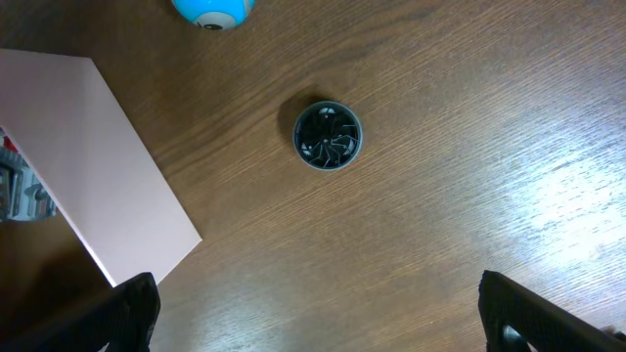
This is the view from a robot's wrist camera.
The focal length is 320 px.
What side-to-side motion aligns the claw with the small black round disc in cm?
Right 1.2 centimetres.

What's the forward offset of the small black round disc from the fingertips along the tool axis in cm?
~15.7 centimetres.

